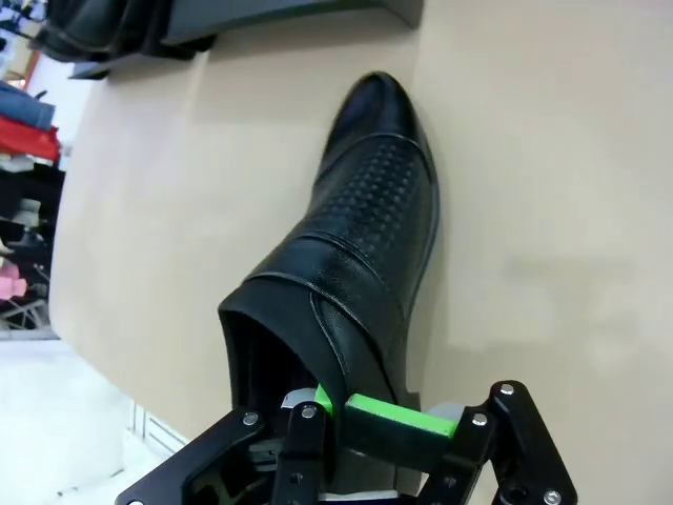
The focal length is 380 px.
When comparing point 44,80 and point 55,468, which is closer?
point 55,468

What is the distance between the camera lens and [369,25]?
10.30 inches

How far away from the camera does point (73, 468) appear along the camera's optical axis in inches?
48.56

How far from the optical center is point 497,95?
0.712ft

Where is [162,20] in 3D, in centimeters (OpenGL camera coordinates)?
(-17.0, 23.0, -29.2)

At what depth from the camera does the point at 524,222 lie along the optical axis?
207mm

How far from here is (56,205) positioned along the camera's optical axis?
1139 millimetres

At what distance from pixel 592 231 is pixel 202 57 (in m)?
0.384

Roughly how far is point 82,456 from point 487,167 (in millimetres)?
1900

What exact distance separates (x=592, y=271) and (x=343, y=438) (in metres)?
0.170

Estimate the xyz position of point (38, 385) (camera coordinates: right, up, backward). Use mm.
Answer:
(-1179, -501, -1114)

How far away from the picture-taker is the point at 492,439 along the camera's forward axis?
9.2cm

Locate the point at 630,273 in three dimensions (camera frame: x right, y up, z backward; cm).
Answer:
(16.8, -0.8, -17.5)

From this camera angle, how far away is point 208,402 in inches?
11.98

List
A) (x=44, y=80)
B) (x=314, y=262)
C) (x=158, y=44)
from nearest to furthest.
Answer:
1. (x=314, y=262)
2. (x=158, y=44)
3. (x=44, y=80)

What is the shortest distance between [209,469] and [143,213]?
345mm

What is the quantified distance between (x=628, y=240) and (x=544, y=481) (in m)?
0.171

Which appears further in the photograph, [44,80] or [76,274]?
[44,80]

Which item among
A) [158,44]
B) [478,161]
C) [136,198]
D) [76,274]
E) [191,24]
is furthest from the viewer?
[76,274]

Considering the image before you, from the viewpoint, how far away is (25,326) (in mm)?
2281

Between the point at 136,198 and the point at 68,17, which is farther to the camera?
the point at 136,198

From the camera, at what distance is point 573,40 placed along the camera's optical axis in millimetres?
193

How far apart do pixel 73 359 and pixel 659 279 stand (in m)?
1.746
